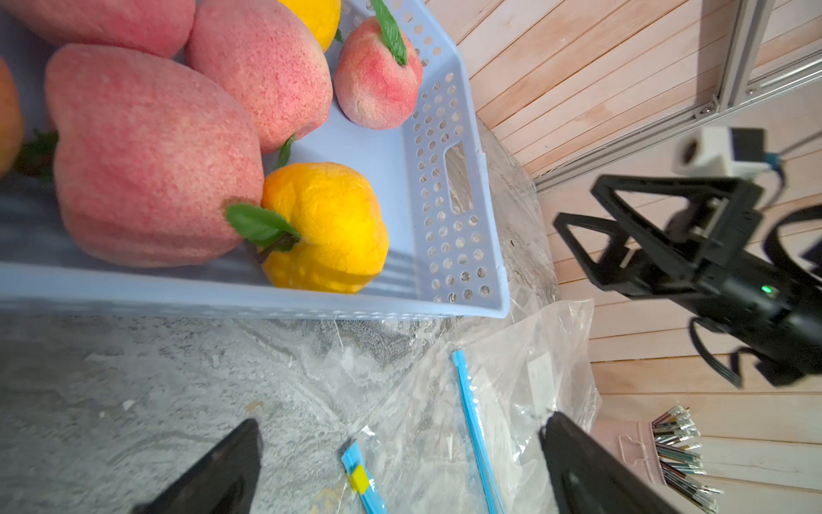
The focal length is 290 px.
hmm, the green leaf located at <258, 223>... left of my hand or right? Reply in plain English.
Answer: Horizontally, the green leaf located at <258, 223> is offset from the gripper to the left.
hmm, the orange-red fruit located at <158, 154>... left of my hand or right? Reply in plain English.
Answer: Horizontally, the orange-red fruit located at <158, 154> is offset from the gripper to the left.
hmm, the perforated blue plastic basket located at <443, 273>... left of my hand or right? Reply in plain English.
Answer: Horizontally, the perforated blue plastic basket is offset from the gripper to the right.
In the direction the fingers point, how far is the green leaf located at <258, 223> ahead of the jaws? Reply in plain English.
Answer: For the fingertips to be even with the green leaf located at <258, 223>, the arm must advance 5.4cm.
What's the approach-axis offset to the perforated blue plastic basket from the fingertips? Reply in plain English.
Answer: Moving straight along its axis, the tool tip reaches the level of the perforated blue plastic basket after 16.6cm.
Please report the distance between the lens and the orange-red fruit located at <158, 154>. Reply in plain English.
Answer: Along the camera's viewing axis, the orange-red fruit located at <158, 154> is 9.1cm out.
